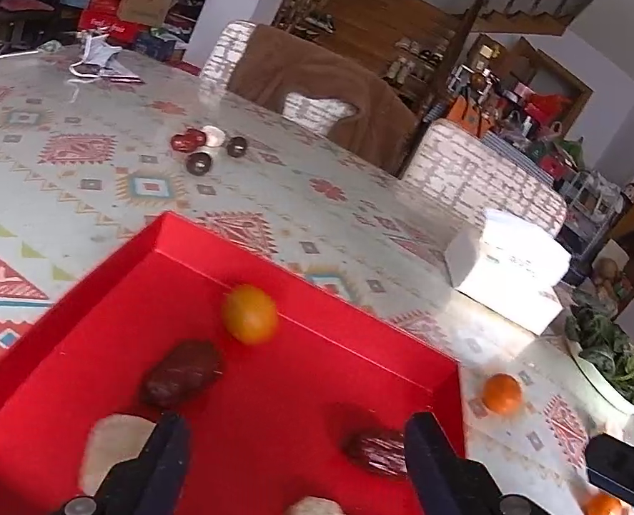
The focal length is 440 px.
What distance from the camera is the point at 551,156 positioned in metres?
2.637

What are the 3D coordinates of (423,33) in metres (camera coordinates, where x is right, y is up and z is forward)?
(1.021, 2.162, 3.743)

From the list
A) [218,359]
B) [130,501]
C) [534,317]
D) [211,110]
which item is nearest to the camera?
[130,501]

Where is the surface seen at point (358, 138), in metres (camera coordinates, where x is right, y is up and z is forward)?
(0.090, 0.258, 0.930)

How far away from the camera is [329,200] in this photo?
527mm

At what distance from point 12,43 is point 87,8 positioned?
2.859ft

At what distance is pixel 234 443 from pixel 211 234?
0.140 m

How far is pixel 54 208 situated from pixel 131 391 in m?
0.172

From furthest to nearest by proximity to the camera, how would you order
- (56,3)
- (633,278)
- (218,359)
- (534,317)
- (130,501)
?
(633,278)
(56,3)
(534,317)
(218,359)
(130,501)

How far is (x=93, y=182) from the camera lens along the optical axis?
1.112 ft

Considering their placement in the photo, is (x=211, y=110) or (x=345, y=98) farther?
(x=345, y=98)

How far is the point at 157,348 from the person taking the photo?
0.757 ft

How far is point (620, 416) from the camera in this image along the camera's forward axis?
45.5 cm

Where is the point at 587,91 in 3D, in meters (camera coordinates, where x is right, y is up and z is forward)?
(2.983, 1.914, 3.977)

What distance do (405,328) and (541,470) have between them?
0.566 ft

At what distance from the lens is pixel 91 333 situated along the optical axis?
215mm

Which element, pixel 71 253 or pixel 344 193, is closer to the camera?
pixel 71 253

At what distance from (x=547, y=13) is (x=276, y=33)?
4.507m

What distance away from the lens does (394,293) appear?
0.413 meters

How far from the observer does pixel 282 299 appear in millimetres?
298

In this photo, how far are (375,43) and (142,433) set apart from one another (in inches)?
158.24

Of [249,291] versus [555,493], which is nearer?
[249,291]

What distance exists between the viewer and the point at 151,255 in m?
0.290
